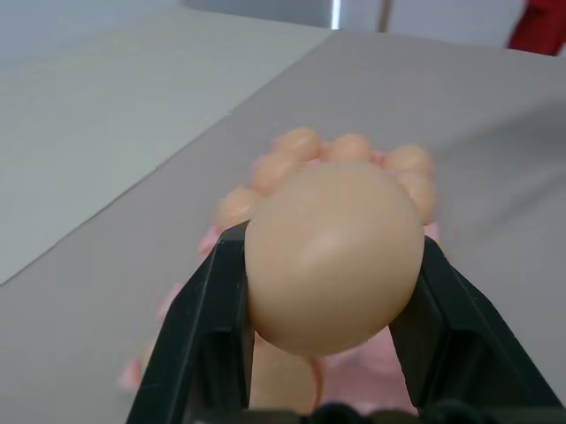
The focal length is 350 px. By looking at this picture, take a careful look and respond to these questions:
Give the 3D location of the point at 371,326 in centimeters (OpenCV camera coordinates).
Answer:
(1.8, 2.2, 6.9)

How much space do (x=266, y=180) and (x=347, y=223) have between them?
0.18 meters

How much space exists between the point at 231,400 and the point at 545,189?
32.7 cm

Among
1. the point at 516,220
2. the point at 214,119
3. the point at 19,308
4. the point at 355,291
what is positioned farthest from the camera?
the point at 214,119

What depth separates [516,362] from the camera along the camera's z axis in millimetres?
59

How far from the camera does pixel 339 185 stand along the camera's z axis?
71 mm

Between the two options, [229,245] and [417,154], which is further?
[417,154]

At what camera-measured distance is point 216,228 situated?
0.21 metres

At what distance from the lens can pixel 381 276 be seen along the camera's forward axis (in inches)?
2.55

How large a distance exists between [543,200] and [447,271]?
276 mm

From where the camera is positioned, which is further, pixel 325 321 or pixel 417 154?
pixel 417 154

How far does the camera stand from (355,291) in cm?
6.4

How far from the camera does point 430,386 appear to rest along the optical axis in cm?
6.7

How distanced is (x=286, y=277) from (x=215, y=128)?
331 mm

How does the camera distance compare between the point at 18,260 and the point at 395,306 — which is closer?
the point at 395,306

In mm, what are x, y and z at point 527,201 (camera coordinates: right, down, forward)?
(198, -9, 278)

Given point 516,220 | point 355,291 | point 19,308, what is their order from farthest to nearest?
1. point 516,220
2. point 19,308
3. point 355,291

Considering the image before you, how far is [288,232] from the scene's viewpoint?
0.223ft

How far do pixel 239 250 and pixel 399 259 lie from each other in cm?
3.3

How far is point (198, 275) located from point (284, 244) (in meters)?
0.02

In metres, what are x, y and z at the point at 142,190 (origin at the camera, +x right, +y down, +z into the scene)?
(-0.119, -0.020, 0.295)

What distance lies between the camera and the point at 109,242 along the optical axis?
252 mm

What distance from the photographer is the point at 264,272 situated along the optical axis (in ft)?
0.22
